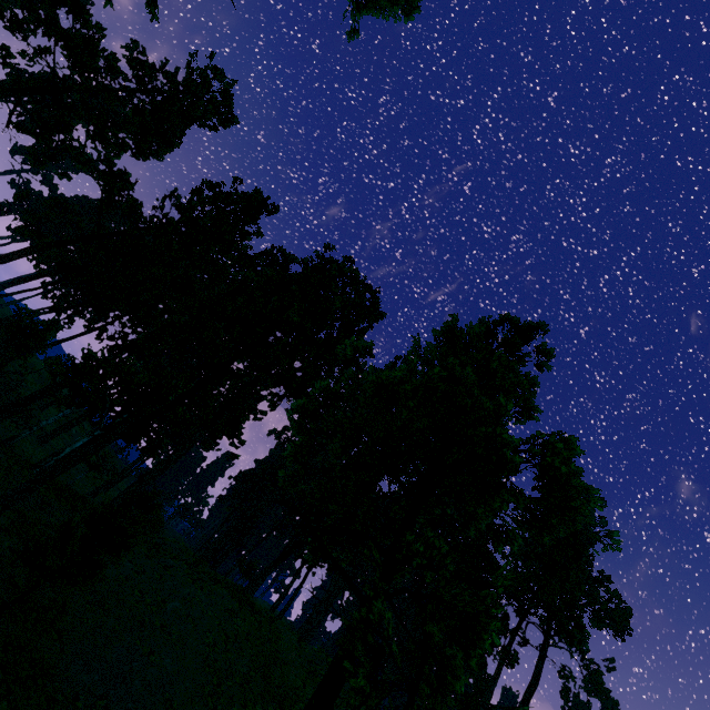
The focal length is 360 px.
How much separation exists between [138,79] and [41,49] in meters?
6.92

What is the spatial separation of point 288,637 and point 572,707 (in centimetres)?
8803

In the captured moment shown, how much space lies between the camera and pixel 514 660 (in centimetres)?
3925

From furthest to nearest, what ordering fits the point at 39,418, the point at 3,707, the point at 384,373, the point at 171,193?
the point at 39,418, the point at 171,193, the point at 3,707, the point at 384,373

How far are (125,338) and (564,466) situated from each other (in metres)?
60.7

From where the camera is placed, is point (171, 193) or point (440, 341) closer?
point (440, 341)

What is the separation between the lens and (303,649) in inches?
1110

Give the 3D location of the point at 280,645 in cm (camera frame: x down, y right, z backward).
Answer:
(2066, -533, -2528)

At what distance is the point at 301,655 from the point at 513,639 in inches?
986

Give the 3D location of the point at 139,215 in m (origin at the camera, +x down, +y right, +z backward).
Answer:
(-11.91, -18.46, -30.38)

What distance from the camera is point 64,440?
56.7 metres

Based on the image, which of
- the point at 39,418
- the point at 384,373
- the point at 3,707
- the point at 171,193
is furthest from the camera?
the point at 39,418

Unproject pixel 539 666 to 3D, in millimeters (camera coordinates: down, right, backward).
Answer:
(49991, 29674, -57031)

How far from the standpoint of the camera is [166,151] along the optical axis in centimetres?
3388

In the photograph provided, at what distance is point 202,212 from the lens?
3019cm

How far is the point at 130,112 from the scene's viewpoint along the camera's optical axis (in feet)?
97.7

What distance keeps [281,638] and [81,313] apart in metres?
58.5

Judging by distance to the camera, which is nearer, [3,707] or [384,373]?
[384,373]

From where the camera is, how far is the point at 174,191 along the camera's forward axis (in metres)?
28.5

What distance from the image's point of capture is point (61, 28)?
25094 millimetres

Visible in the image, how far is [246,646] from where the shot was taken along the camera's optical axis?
22172mm

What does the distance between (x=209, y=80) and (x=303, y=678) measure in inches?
2073

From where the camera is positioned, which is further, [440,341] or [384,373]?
[440,341]
